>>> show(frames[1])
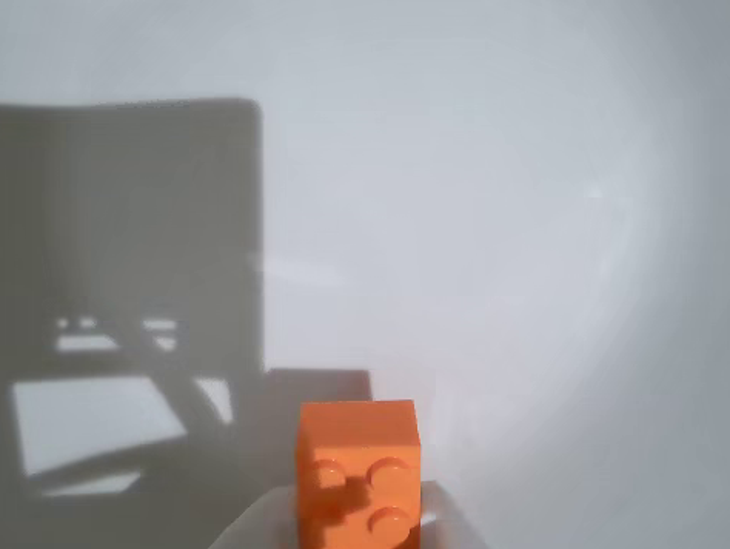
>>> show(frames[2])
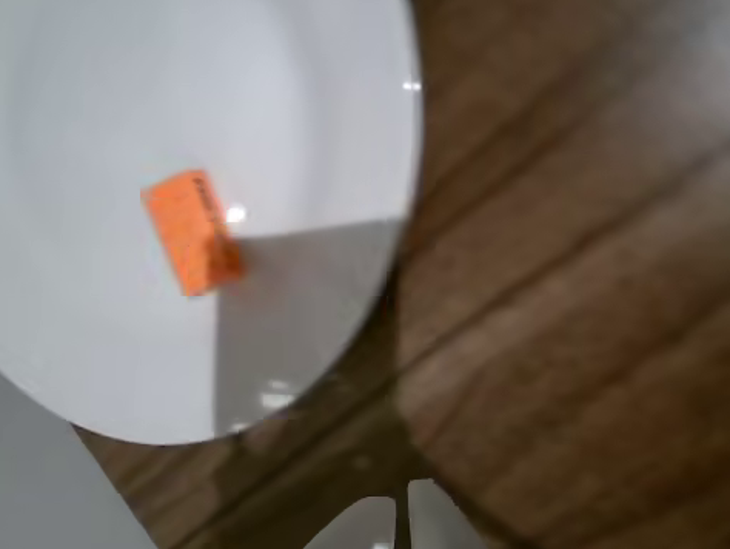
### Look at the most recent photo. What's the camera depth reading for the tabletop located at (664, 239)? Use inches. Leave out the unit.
5.3

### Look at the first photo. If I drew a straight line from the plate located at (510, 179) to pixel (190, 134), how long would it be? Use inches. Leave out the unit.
2.9

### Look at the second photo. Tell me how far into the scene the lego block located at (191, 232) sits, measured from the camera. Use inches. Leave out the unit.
6.5

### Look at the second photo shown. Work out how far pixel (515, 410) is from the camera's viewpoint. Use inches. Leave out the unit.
6.0

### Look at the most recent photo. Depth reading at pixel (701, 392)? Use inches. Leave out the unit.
5.3

